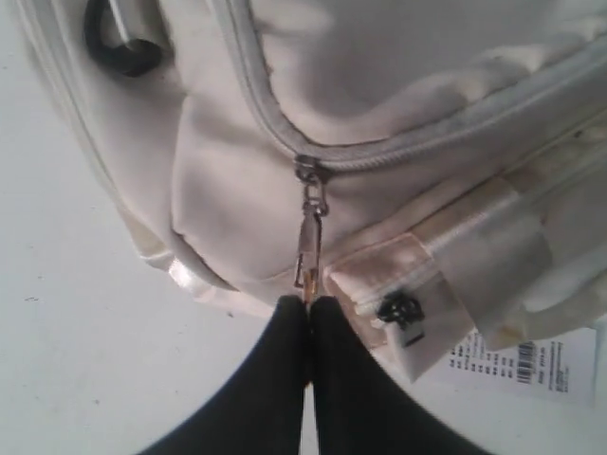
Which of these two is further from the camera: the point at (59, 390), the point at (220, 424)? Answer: The point at (59, 390)
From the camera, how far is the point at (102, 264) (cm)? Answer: 34.3 centimeters
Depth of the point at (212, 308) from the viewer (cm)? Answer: 32.7 centimeters
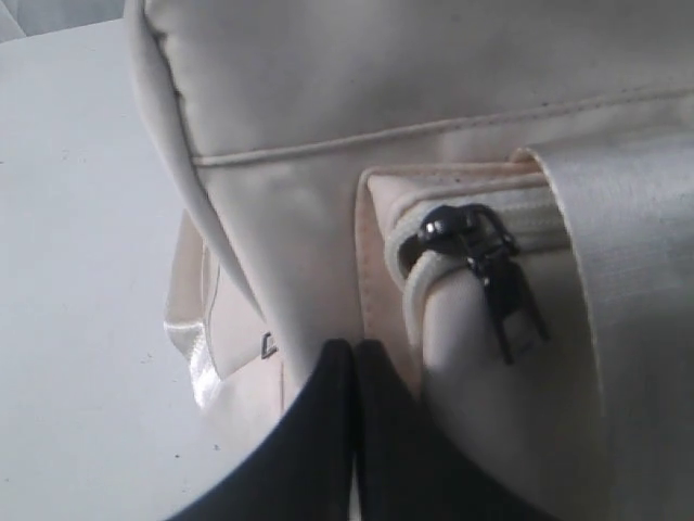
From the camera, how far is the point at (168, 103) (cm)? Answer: 11.5 centimeters
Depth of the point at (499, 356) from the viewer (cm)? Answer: 10.7 centimeters
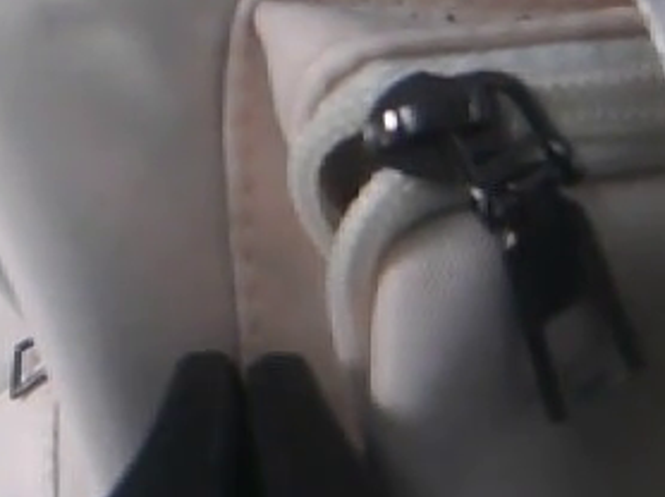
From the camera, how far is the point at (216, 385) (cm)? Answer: 10.8 centimeters
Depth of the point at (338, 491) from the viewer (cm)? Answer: 9.2 centimeters
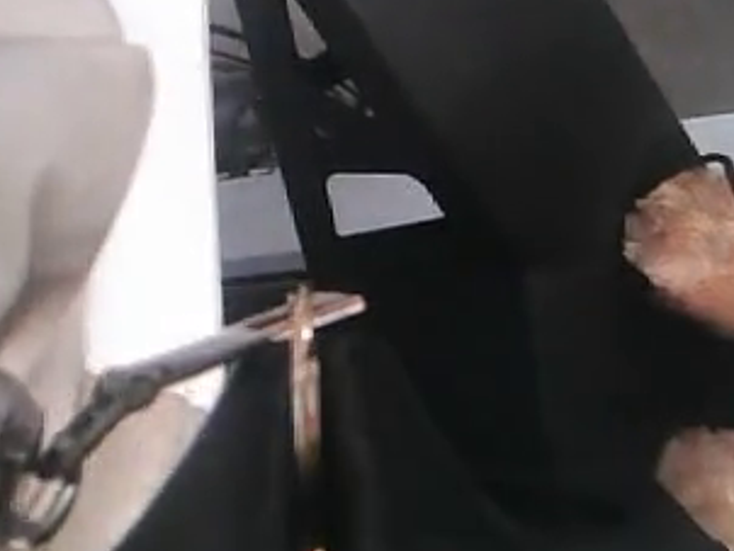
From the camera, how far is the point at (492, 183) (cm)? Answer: 42.3 centimeters
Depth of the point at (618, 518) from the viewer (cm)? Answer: 45.3 centimeters
